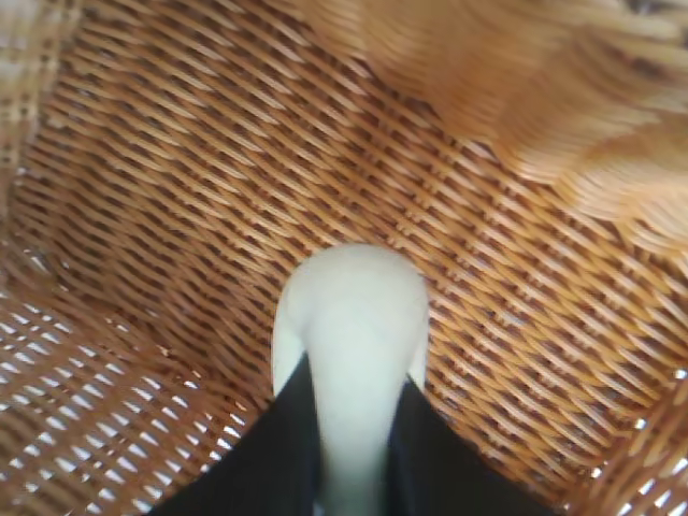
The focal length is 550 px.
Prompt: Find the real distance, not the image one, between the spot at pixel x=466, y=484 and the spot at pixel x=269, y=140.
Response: Roughly 12.8 centimetres

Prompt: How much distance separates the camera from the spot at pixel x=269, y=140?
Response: Roughly 17.6 centimetres

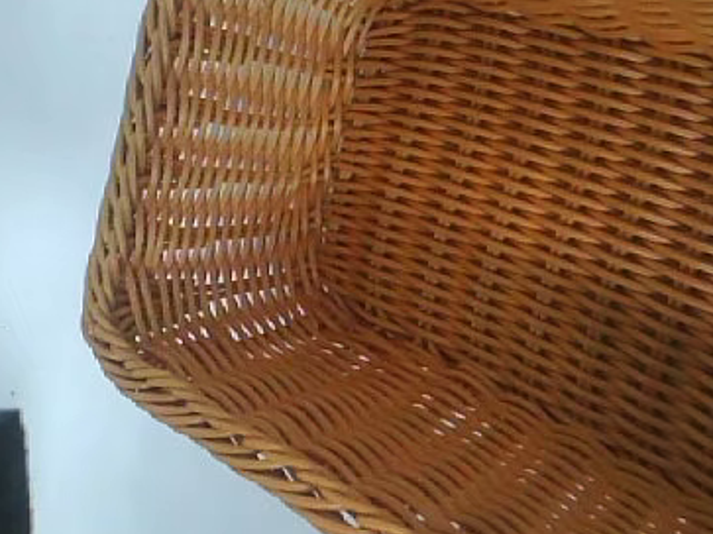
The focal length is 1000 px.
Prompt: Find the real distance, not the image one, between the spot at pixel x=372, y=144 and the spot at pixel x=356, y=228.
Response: Roughly 3.1 centimetres

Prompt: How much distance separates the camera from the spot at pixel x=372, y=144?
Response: Roughly 36.1 centimetres

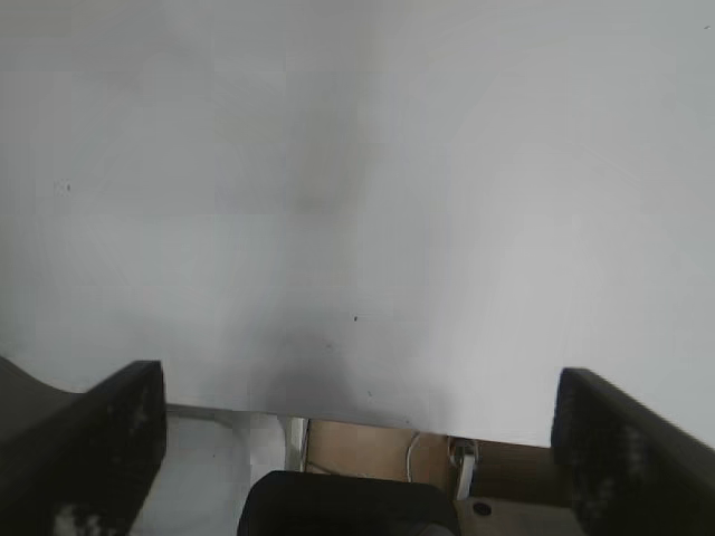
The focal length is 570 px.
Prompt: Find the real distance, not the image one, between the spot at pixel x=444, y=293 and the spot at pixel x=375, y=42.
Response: Roughly 10.9 centimetres

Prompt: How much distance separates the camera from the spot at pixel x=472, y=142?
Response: Roughly 24.0 centimetres

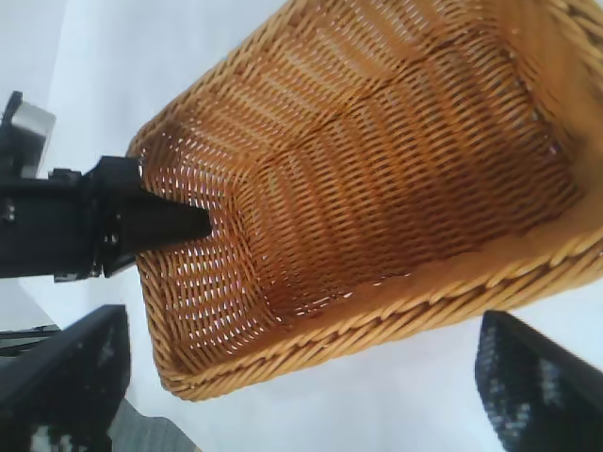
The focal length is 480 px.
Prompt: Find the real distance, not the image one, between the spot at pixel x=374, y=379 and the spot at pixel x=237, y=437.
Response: Roughly 14.1 centimetres

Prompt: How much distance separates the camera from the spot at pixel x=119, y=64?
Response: Roughly 53.1 centimetres

